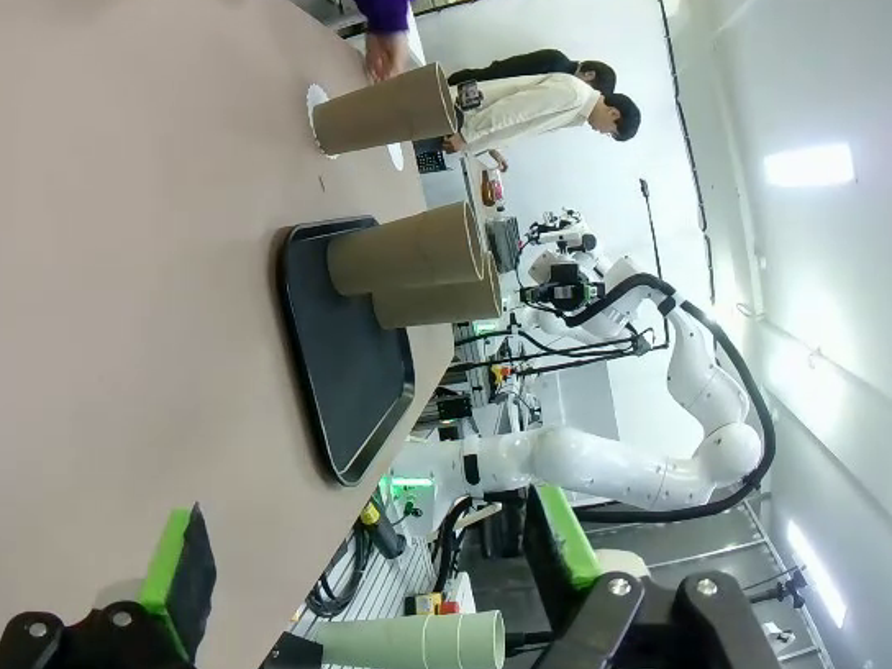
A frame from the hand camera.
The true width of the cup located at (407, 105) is 7 cm.
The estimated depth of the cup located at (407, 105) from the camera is 63 cm.
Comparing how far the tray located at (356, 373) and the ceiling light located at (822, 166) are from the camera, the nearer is the tray.
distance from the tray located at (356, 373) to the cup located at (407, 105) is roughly 30 cm
